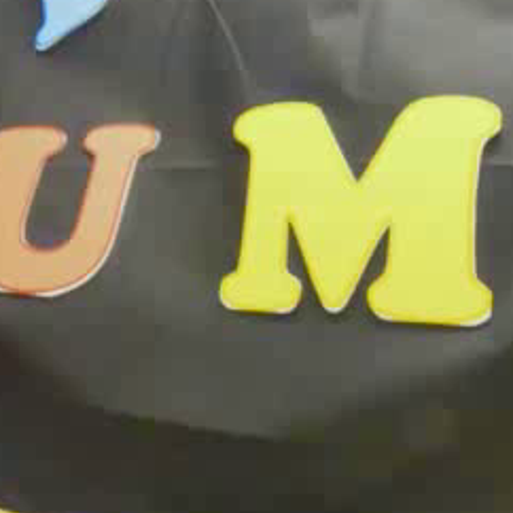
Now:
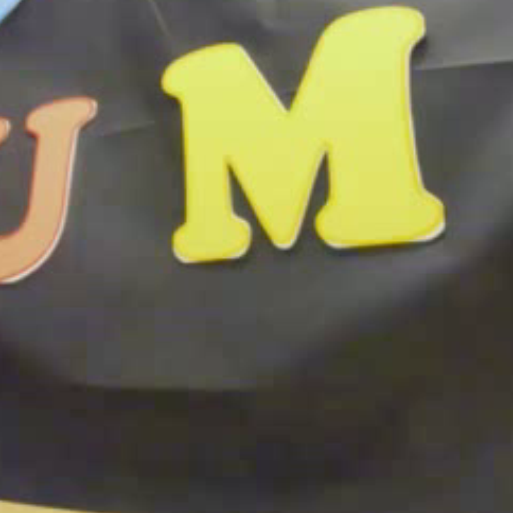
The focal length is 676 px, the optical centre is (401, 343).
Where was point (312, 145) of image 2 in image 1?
[375, 218]
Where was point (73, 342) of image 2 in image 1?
[100, 366]
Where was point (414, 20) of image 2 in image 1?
[491, 114]
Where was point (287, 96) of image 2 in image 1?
[358, 166]
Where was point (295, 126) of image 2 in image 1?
[361, 196]
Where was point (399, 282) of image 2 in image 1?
[437, 360]
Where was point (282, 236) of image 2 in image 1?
[332, 300]
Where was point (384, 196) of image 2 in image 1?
[437, 278]
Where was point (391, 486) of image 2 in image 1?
out of view
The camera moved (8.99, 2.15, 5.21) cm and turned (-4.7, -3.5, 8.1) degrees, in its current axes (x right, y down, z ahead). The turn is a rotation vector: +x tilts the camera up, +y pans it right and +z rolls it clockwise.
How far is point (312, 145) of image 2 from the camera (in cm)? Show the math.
Match in image 1: (375, 218)
Lens distortion: too large to triangulate
Depth by eye ≈ 74.8 cm
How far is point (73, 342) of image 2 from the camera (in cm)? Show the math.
Match in image 1: (100, 366)
Lens distortion: too large to triangulate
Depth by eye ≈ 83.8 cm
